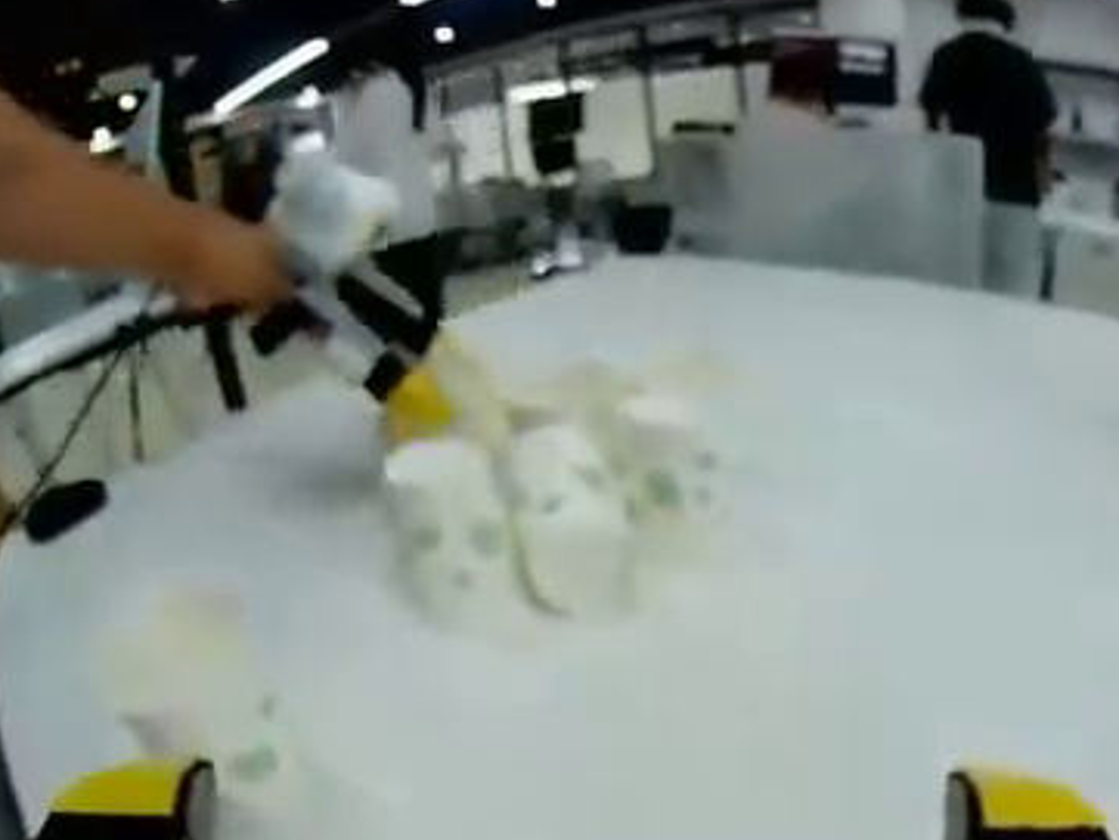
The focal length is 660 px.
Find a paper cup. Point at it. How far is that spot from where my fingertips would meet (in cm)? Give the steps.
Where the fingertips would meet: pixel (624, 751), depth: about 12.8 cm
Paper cup: pixel (444, 503), depth: about 30.3 cm
Forward = object depth - fingertip depth = 30.3 - 12.8 = 17.5 cm
Right of the fingertips: about -6.9 cm
Down from the fingertips: about -4.6 cm
Straight-line distance = sqrt(forward^2 + right^2 + down^2) = sqrt(17.5^2 + (-6.9)^2 + (-4.6)^2) = 19.4 cm
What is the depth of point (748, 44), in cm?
447.0
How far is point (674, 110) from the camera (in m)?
4.95
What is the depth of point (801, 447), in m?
0.47
